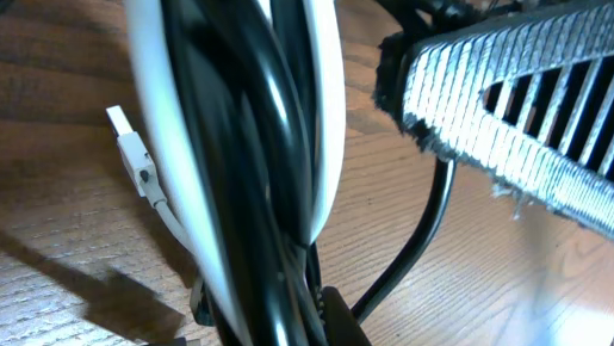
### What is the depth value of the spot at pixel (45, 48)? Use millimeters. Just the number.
108

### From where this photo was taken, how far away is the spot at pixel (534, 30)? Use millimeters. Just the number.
62

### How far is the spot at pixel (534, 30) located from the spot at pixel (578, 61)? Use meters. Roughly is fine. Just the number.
0.01

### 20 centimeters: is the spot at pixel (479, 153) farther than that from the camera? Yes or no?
no

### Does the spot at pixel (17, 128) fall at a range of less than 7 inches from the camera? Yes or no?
yes

